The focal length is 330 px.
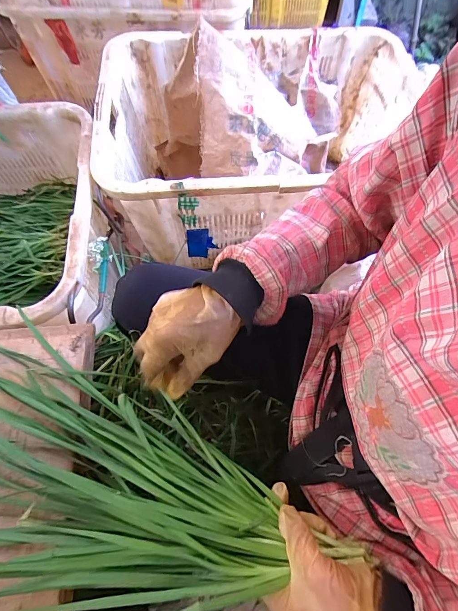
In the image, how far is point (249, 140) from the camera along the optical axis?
0.675m

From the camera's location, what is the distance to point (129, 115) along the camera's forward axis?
2.651ft

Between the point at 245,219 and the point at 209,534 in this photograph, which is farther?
the point at 245,219

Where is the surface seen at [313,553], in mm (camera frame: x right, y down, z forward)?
(70, 202, 275)

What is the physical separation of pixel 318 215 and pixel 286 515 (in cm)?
28.9

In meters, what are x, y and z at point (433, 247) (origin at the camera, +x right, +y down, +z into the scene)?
(0.146, -0.042, 0.232)

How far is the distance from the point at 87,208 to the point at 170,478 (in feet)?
1.471

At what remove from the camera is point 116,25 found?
2.869 ft

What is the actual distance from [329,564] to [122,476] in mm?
199

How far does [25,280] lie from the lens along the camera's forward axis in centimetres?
70.5

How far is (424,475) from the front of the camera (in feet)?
0.781

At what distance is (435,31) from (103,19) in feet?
5.702

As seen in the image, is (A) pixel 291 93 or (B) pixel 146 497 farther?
(A) pixel 291 93

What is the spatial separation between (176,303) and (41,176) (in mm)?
698

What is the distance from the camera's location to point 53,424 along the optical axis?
0.380 meters

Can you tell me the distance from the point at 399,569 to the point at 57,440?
1.137 ft

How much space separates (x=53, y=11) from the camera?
0.834 metres

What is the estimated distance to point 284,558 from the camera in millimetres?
290

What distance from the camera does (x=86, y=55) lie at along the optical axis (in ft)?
3.050

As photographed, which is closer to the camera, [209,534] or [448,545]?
[448,545]

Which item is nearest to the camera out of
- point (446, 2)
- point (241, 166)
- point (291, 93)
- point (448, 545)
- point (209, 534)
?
point (448, 545)

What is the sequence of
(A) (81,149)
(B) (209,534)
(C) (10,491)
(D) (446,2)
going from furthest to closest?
(D) (446,2), (A) (81,149), (C) (10,491), (B) (209,534)

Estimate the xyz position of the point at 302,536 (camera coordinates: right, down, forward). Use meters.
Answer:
(0.063, 0.196, 0.287)
